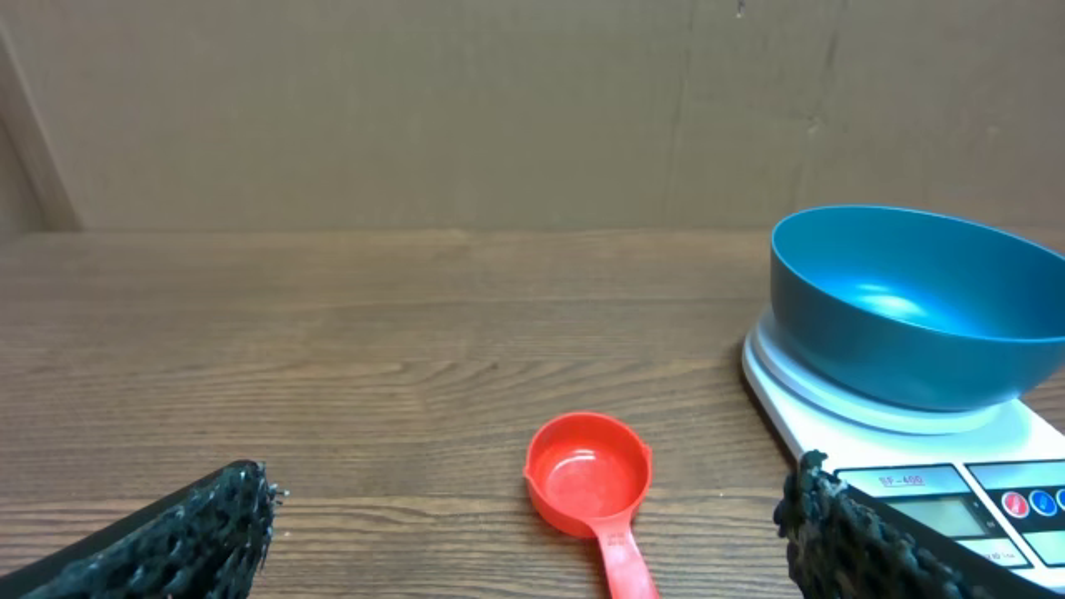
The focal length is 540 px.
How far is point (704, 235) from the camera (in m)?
0.60
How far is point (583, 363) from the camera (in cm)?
40.1
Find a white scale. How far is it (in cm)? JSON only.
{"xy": [962, 468], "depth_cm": 28.7}
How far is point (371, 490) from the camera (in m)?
0.30
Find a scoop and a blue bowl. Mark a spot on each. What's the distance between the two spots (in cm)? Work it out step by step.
Scoop: pixel (589, 456), depth ~ 30.6 cm
Blue bowl: pixel (919, 297), depth ~ 38.2 cm
Difference in the image plane ~ 26.0 cm
Depth difference = 38.2 - 30.6 = 7.6 cm
Straight-line distance = sqrt(difference in the image plane**2 + depth difference**2) = sqrt(26.0**2 + 7.6**2) = 27.1 cm
